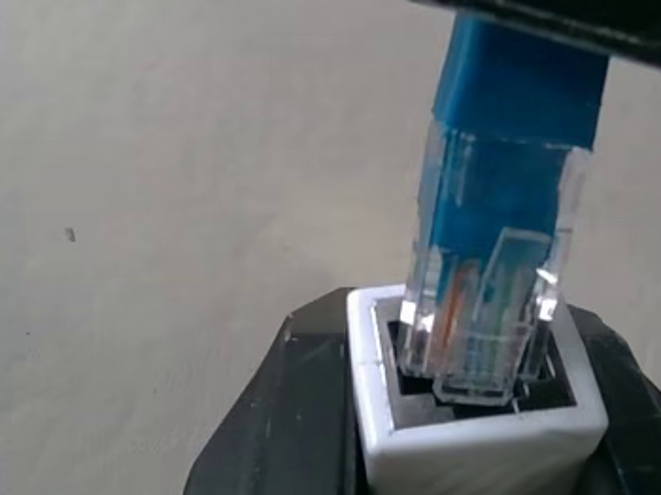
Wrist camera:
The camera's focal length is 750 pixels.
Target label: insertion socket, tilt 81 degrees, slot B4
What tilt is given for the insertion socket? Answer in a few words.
81 degrees
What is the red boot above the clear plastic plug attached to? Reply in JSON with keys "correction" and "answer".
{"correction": "The part above the clear plug is blue, not red.", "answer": "It is attached to the clear plastic plug."}
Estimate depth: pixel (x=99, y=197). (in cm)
about 10.2 cm
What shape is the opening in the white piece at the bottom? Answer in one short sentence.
The opening is roughly square.
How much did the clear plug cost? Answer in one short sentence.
The photo can't show what the plug cost.
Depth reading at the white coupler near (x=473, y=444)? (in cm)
about 6.3 cm
